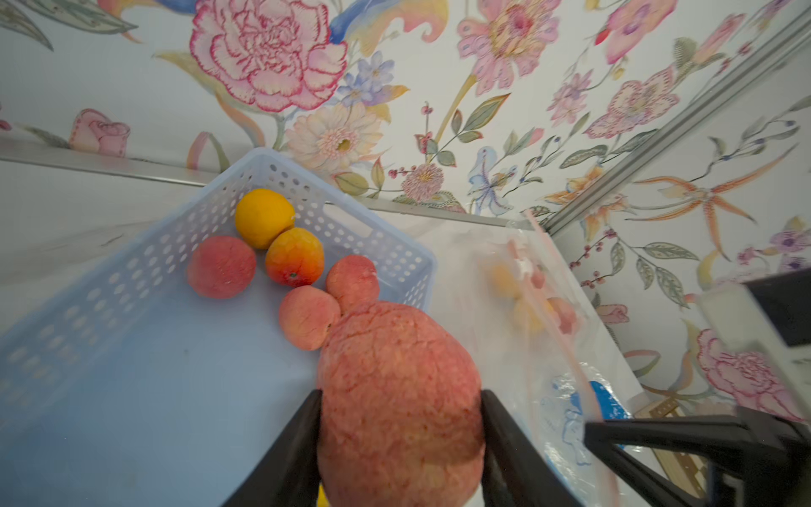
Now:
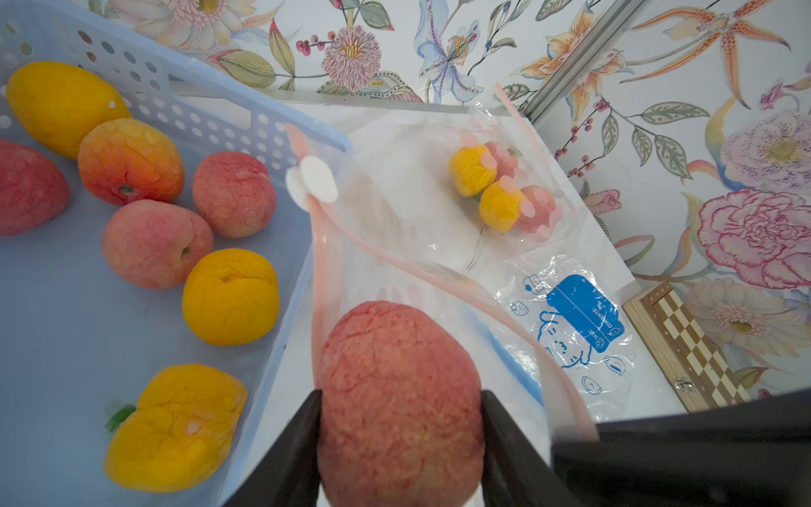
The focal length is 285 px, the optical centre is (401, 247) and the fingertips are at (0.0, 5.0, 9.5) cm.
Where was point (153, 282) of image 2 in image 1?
[309, 345]
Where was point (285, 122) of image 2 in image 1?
[394, 239]
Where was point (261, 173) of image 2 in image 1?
[373, 272]
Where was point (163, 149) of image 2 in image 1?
[319, 251]
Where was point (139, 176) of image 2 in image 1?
[306, 268]
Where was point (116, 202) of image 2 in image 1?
[284, 283]
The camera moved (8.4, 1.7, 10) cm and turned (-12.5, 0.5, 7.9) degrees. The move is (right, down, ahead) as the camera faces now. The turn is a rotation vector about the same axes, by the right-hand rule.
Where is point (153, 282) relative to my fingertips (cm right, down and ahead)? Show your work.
Same point in image 1: (309, 345)
Lens distortion: small
With the camera's turn undone = (309, 345) rotated by (12.5, -0.5, -7.9) degrees = (321, 291)
Parallax in x = 321 - 153 = 168 px
Pixels from centre = 321 - 401 = -80 px
Depth = (focal length * move right - pixels from centre * move ahead) / parallax = (285 * 8.4 - (-80) * 10) / 168 = (2394 - (-800)) / 168 = 3194 / 168 = 19.0 cm
Right of the camera = (x - centre x) * depth / focal length = (153 - 401) * 19.0 / 285 = -16.5 cm
Down from the camera = (y - centre y) * depth / focal length = (282 - 247) * 19.0 / 285 = 2.3 cm
Offset = (right, down, depth) - fingertips = (-16.5, 2.3, 19.0) - (0.0, 5.0, 9.5) = (-16.5, -2.7, 9.5) cm
If I closed now, would that point be between the fingertips? no
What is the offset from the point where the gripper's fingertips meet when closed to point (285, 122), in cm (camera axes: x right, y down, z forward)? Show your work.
Same point in image 1: (394, 239)
Lens distortion: small
With the camera's turn undone = (394, 239) rotated by (12.5, -0.5, -7.9) degrees = (386, 177)
Parallax in x = 386 - 285 = 101 px
Pixels from centre = 386 - 401 = -15 px
Depth = (focal length * move right - pixels from centre * move ahead) / parallax = (285 * 8.4 - (-15) * 10) / 101 = (2394 - (-150)) / 101 = 2544 / 101 = 25.2 cm
Right of the camera ≈ -10.2 cm
Down from the camera ≈ -10.3 cm
Offset = (right, down, depth) - fingertips = (-10.2, -10.3, 25.2) - (0.0, 5.0, 9.5) = (-10.2, -15.3, 15.7) cm
If I closed now, would that point be between the fingertips? no
